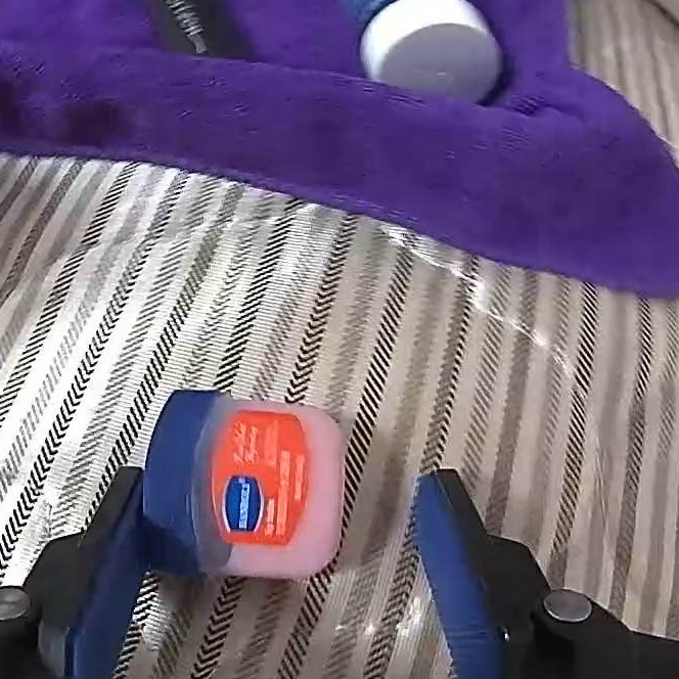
**Not the length, the width: how wide is the small blue-lidded balm jar at pixel (242, 484) in centimeters? Round it.**
4 centimetres.

